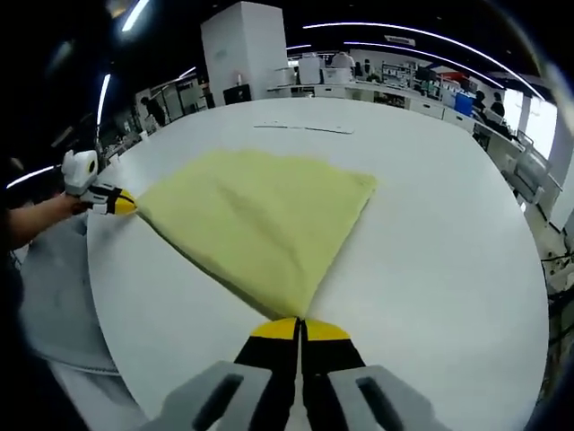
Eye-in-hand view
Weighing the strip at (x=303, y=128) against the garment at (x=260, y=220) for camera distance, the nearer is the garment.
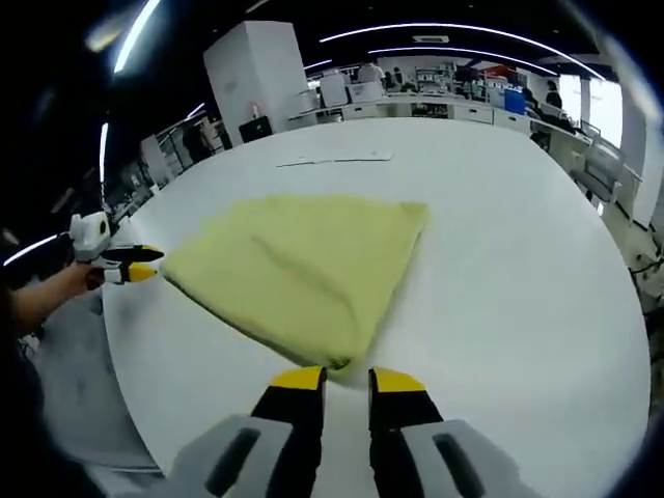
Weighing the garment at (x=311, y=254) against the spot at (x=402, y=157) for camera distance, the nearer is the garment at (x=311, y=254).
